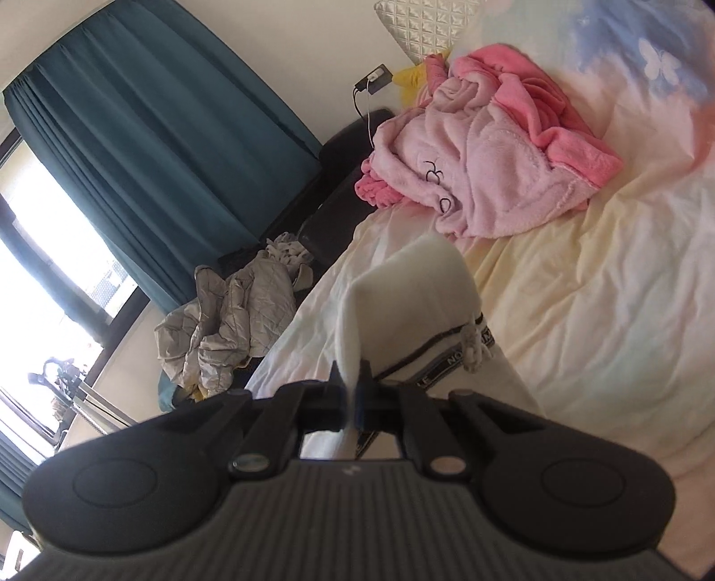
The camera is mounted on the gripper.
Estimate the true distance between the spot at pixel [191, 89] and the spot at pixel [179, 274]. 0.99 metres.
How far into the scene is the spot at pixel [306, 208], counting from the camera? 1.71 metres.
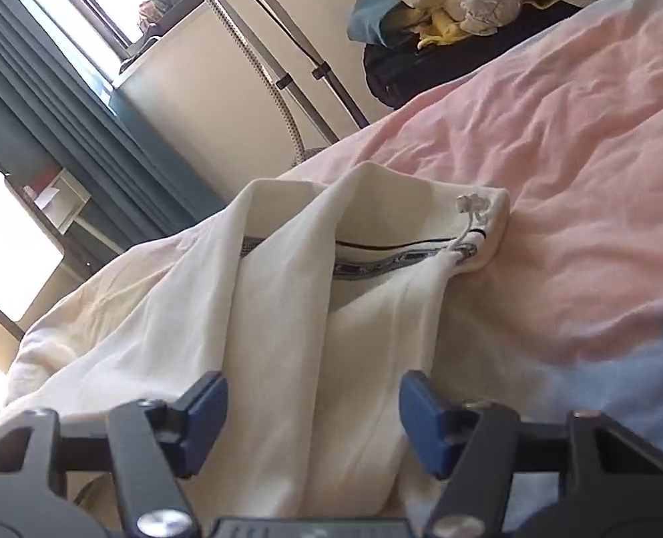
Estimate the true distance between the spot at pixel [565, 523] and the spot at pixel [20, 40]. 1.90 metres.
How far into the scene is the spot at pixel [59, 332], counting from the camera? 0.52 metres.
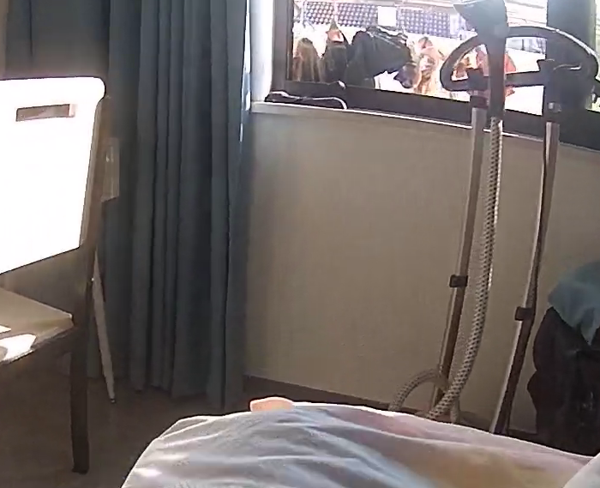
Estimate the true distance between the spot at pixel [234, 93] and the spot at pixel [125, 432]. 0.92 metres.
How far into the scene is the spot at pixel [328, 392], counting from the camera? 1.75 metres.
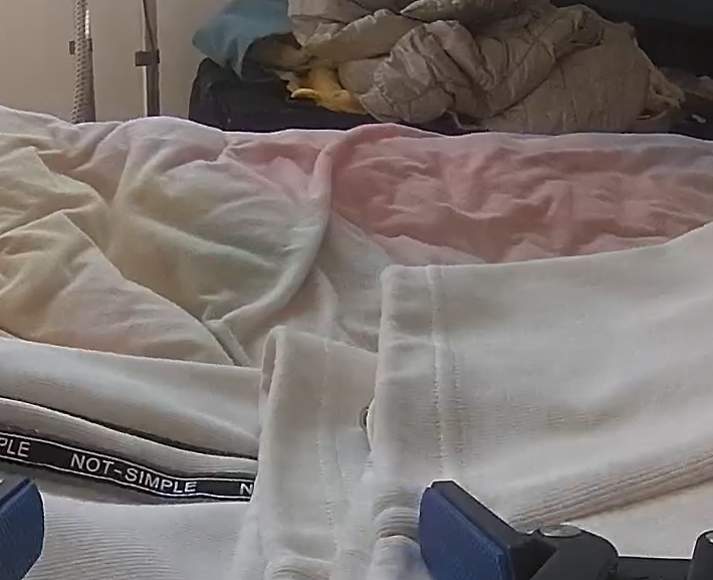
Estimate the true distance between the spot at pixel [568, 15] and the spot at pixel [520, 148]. 0.78 metres.
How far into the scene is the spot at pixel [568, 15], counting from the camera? 1.23 metres.
